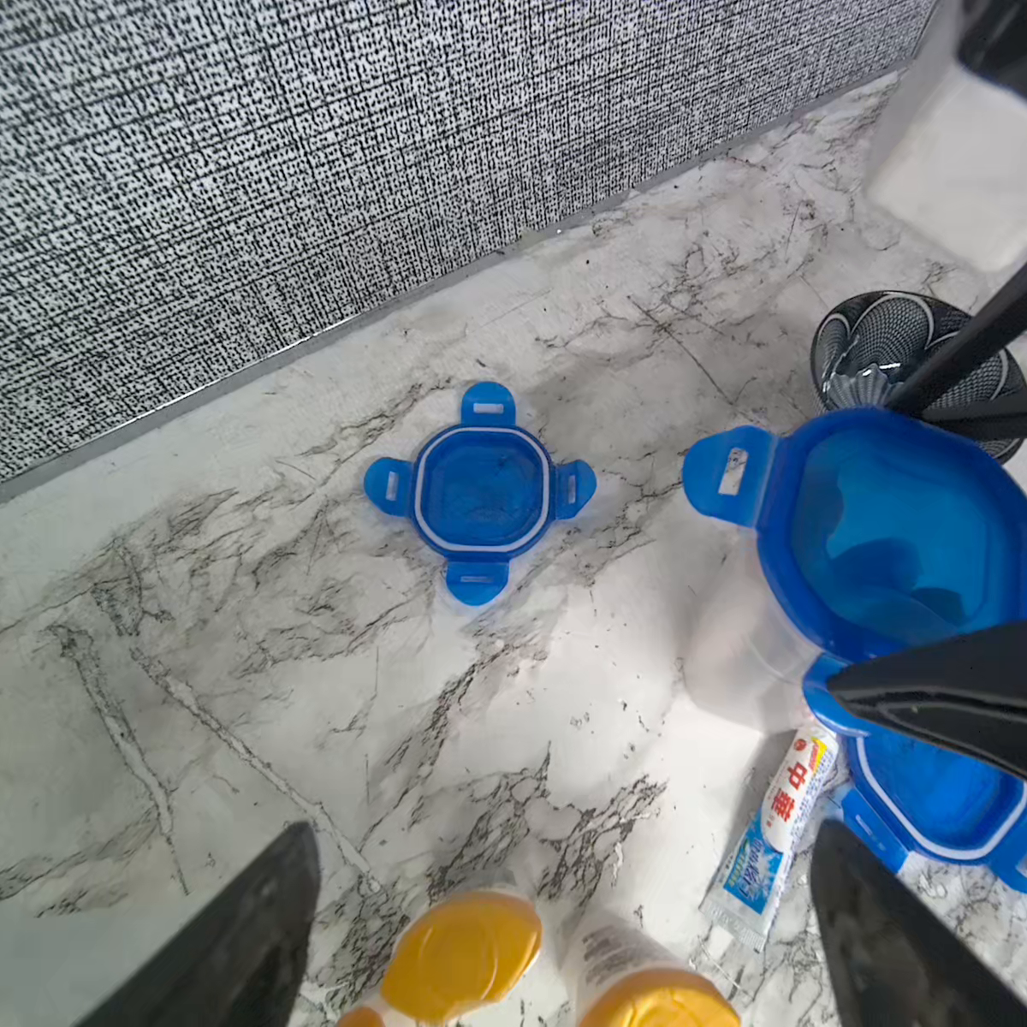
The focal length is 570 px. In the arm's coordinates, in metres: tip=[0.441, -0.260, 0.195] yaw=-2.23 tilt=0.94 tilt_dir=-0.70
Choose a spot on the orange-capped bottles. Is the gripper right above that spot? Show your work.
Orange-capped bottles: at (463, 952)
Where the gripper would land: (532, 841)
Offset right in the image ≈ -0.019 m
Offset up in the image ≈ -0.023 m
Image right, in the arm's axes = (cos(yaw), sin(yaw)) = (cos(-2.23), sin(-2.23)) = (-0.612, -0.790)
Image up, in the arm's axes = (-sin(yaw), cos(yaw)) = (0.790, -0.612)
Move = offset right × image right + offset up × image up = -0.019 × (-0.612, -0.790) + (-0.023) × (0.790, -0.612) = (-0.007, 0.029) m
Target = tip + move = (0.441, -0.260) + (-0.007, 0.029) = (0.434, -0.231) m
Length of the move = √((-0.007)² + 0.029²) = 0.030 m
Lined up (within 0.02 m)? 0.030 ≥ 0.02, so no
